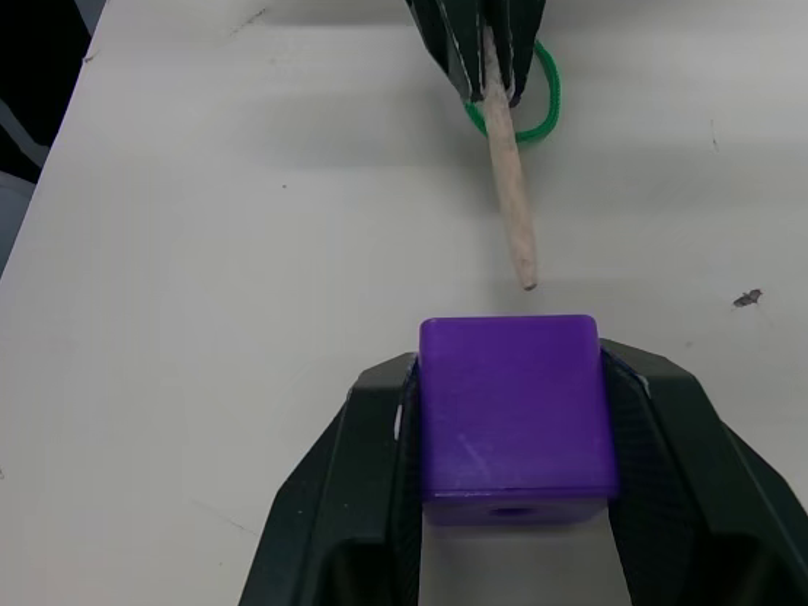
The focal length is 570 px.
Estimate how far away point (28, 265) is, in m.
0.12
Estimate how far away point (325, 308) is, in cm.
11.7
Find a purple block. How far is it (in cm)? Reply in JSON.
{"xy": [516, 404], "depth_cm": 8.2}
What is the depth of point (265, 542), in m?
0.06
